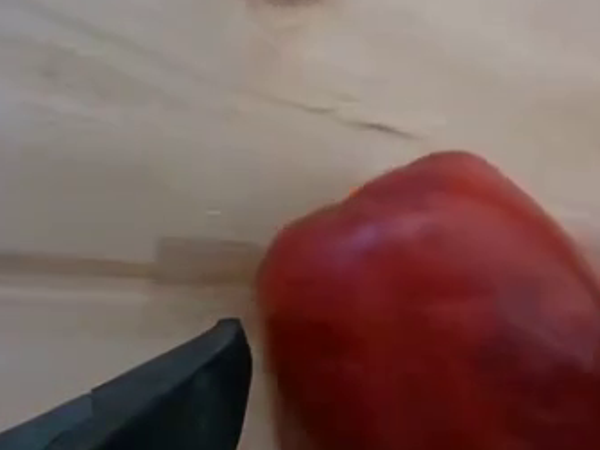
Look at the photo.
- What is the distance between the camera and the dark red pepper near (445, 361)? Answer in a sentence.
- Looking through the camera, the dark red pepper near (445, 361) is about 0.083 m away.
